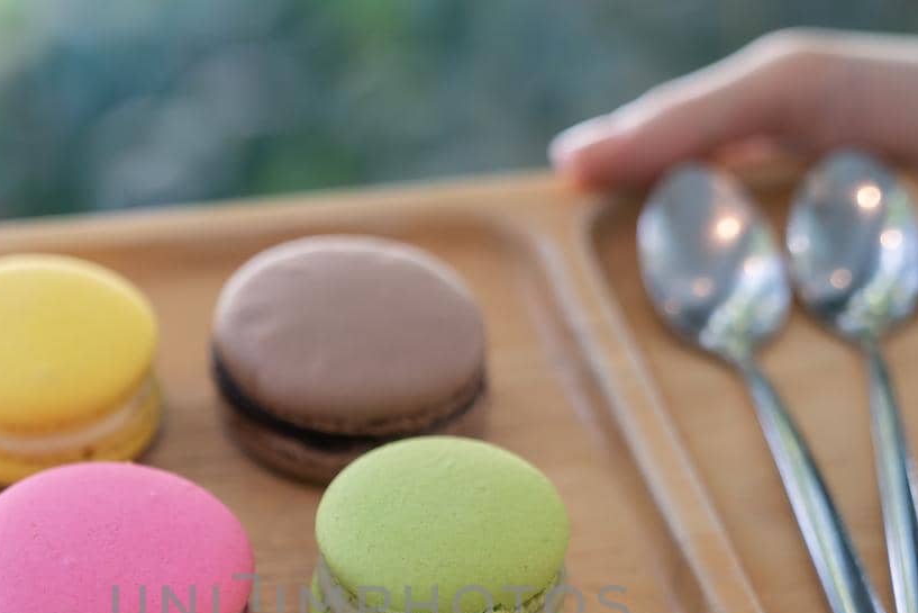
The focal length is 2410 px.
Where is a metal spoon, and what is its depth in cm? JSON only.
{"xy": [730, 323], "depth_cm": 45.1}
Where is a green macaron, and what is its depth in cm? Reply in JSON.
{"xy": [438, 569], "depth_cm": 38.0}
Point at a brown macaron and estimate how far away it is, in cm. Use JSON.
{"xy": [344, 351], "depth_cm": 41.4}
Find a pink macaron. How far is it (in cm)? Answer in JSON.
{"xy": [108, 596], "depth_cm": 37.8}
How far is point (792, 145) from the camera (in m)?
0.498
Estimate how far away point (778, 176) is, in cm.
48.6
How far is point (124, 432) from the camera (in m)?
0.417
